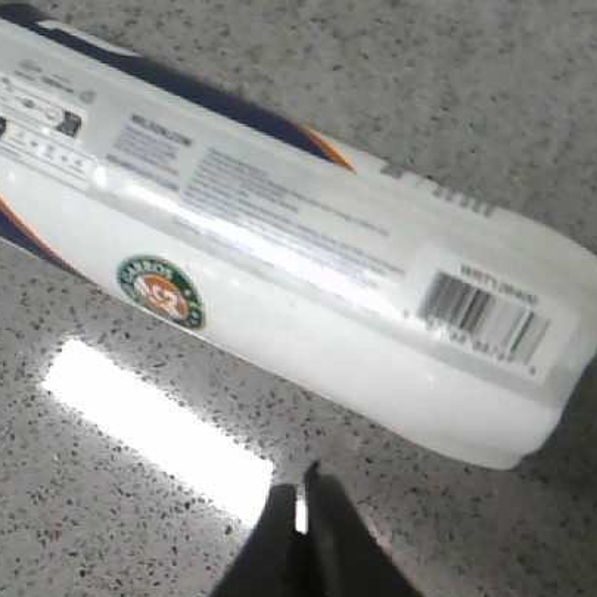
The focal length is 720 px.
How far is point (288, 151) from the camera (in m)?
0.20
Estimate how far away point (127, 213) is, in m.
0.20
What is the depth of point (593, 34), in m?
0.26
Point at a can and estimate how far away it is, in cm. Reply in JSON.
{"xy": [417, 302], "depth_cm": 18.7}
